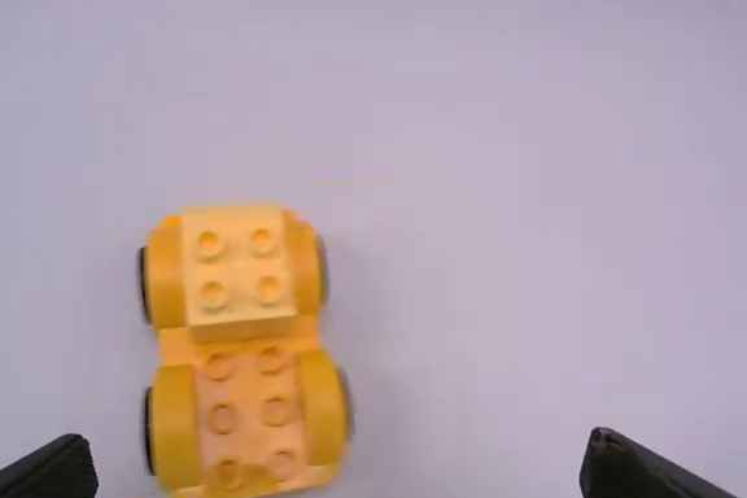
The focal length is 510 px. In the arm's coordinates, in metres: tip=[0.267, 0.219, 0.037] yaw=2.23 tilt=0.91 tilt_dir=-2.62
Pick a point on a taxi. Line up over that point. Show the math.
Taxi: pixel (244, 357)
Spot straight below the gripper: (305, 478)
Gap right in the image ≈ -0.019 m
Gap up in the image ≈ 0.034 m
Image right, in the arm's axes = (cos(yaw), sin(yaw)) = (cos(2.23), sin(2.23)) = (-0.612, 0.790)
Image up, in the arm's axes = (-sin(yaw), cos(yaw)) = (-0.790, -0.612)
Move = gap right × image right + gap up × image up = -0.019 × (-0.612, 0.790) + 0.034 × (-0.790, -0.612) = (-0.015, -0.036) m
Target = tip + move = (0.267, 0.219) + (-0.015, -0.036) = (0.252, 0.183) m
Length of the move = √((-0.015)² + (-0.036)²) = 0.039 m
Lined up to begin with (within 0.02 m)? 0.039 ≥ 0.02, so no
